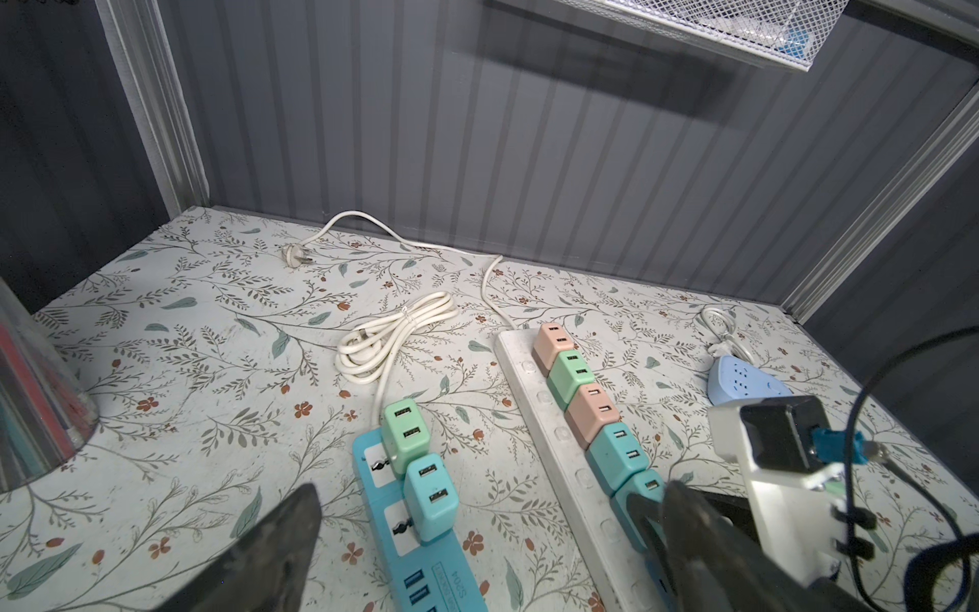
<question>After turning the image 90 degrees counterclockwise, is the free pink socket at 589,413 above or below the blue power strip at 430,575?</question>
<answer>above</answer>
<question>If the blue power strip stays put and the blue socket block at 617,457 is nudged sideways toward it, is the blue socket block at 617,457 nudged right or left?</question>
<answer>left</answer>
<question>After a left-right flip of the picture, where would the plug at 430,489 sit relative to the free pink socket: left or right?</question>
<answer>right</answer>
